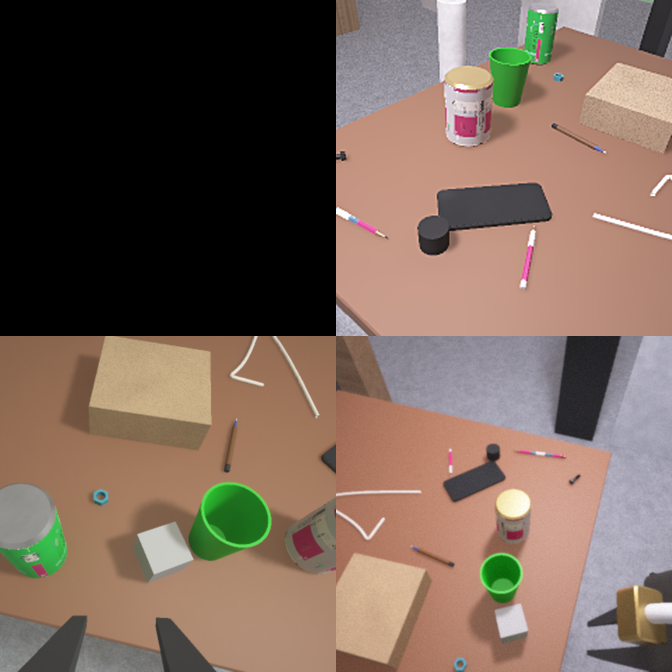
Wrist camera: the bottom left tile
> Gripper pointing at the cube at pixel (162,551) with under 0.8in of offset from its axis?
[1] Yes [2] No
2
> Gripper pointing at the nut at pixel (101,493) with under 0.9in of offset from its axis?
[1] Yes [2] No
2
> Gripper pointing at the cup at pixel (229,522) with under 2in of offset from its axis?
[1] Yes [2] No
2
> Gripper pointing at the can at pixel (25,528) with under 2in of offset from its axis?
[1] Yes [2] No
2
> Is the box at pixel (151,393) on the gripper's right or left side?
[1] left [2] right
2
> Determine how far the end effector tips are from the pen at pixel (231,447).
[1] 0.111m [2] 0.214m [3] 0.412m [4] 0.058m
3
